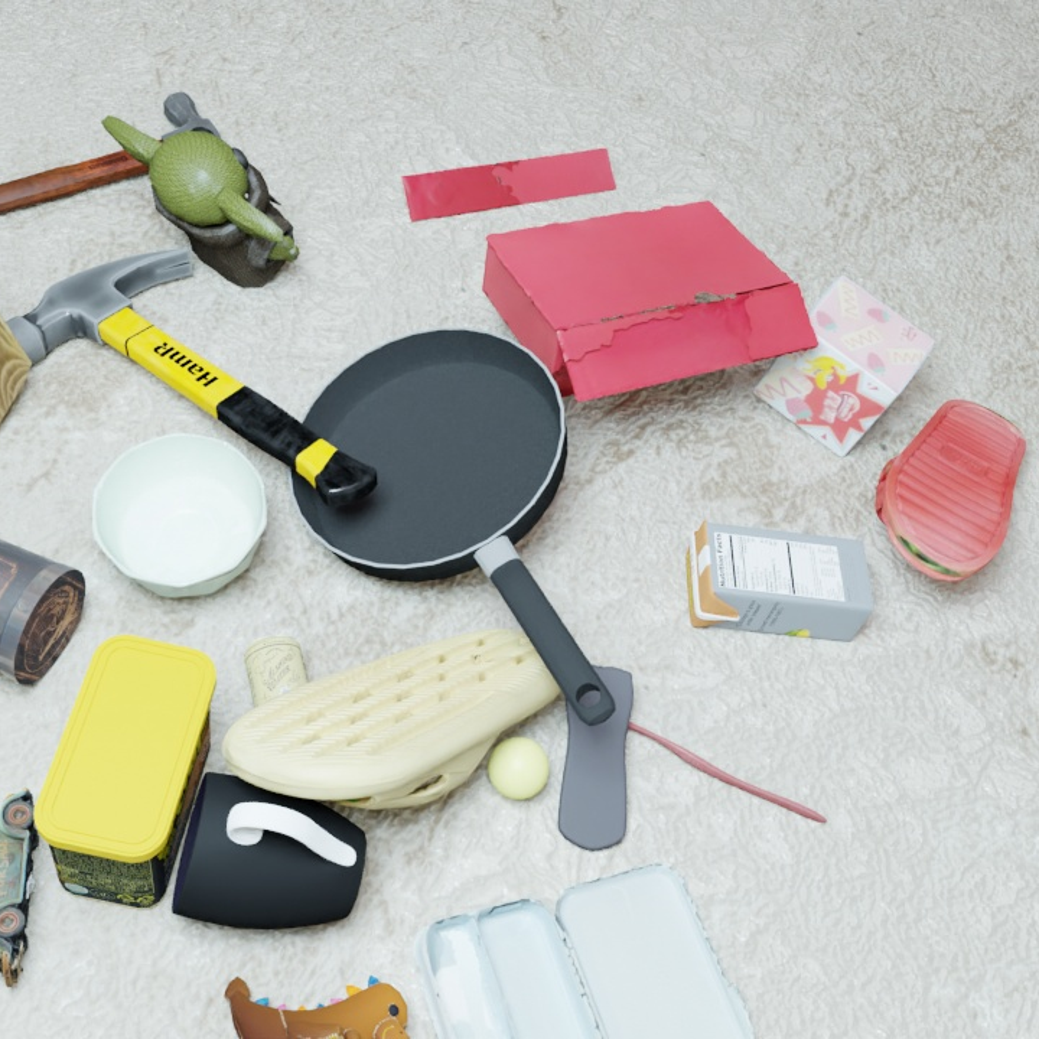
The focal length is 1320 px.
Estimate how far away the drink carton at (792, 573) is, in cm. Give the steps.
Edges: (688, 573), (872, 593)
True span ≈ 13.6 cm
Span in pixels = sqrt((872 - 688)^2 + (593 - 573)^2) = 185 px
Distance from the camera = focal length * true span / span in pixels = 1320 * 13.6 / 185 = 97.0 cm
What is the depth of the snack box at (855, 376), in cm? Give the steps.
Edges: (889, 308), (801, 429)
True span ≈ 12.2 cm
Span in pixels = sqrt((889 - 801)^2 + (429 - 308)^2) = 150 px
Distance from the camera = focal length * true span / span in pixels = 1320 * 12.2 / 150 = 107.4 cm
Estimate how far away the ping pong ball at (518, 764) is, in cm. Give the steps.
Edges: (518, 736), (518, 801)
True span ≈ 4.2 cm
Span in pixels = 801 - 736 = 65 px
Distance from the camera = focal length * true span / span in pixels = 1320 * 4.2 / 65 = 85.3 cm
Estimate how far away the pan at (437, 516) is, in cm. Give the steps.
Edges: (352, 364), (605, 721)
True span ≈ 29.9 cm
Span in pixels = sqrt((605 - 352)^2 + (721 - 364)^2) = 438 px
Distance from the camera = focal length * true span / span in pixels = 1320 * 29.9 / 438 = 90.1 cm
